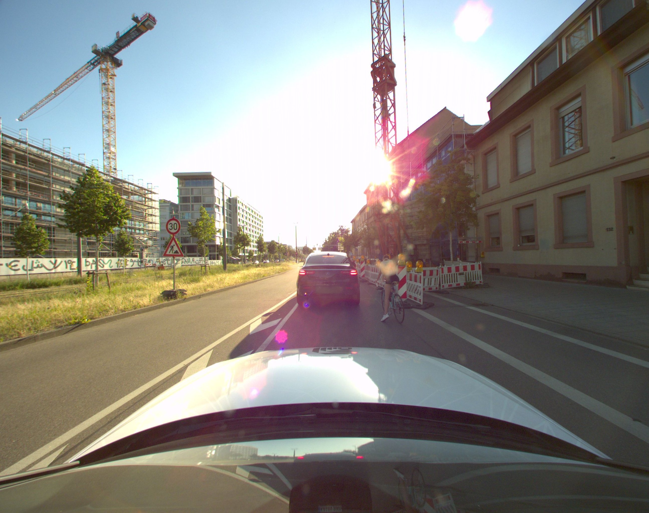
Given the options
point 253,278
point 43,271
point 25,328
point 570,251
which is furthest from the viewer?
point 43,271

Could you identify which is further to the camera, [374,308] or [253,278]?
[253,278]

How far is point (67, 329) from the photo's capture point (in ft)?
16.5

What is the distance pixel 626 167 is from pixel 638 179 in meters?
0.53

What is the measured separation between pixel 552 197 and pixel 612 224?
2.59 m

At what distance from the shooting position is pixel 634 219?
27.0 feet

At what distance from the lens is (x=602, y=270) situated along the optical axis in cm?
880

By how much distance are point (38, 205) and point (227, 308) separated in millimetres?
54942

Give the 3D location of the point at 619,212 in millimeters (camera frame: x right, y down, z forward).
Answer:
(9883, -1444, 8266)

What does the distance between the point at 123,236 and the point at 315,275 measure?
117 feet

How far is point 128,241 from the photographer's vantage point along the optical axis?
103 ft

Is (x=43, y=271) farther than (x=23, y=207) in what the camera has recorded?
No

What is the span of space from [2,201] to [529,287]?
193 ft

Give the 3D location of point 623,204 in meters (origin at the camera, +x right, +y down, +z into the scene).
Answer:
(9.97, -1.69, 8.24)

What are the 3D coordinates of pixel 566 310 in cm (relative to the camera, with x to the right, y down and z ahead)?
(606, 140, 621)

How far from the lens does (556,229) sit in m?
10.4

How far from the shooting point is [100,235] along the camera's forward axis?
35.7ft

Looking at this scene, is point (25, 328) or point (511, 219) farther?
point (511, 219)

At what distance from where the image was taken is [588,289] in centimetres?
836

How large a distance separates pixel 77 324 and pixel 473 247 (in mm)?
18741

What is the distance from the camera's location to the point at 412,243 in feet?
50.6

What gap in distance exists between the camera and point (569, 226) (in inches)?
398

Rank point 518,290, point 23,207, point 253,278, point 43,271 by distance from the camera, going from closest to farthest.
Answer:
point 518,290 < point 253,278 < point 43,271 < point 23,207
